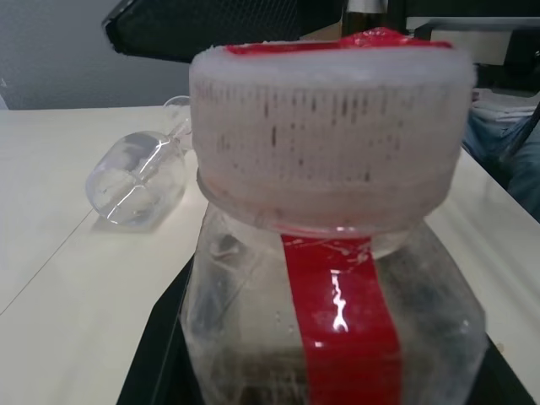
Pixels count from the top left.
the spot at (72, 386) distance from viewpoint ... 20 cm
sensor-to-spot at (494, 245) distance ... 29 cm
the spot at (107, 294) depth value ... 26 cm
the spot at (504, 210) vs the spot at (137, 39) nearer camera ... the spot at (137, 39)
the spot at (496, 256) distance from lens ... 28 cm
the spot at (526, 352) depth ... 21 cm
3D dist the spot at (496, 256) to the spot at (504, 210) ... 7 cm
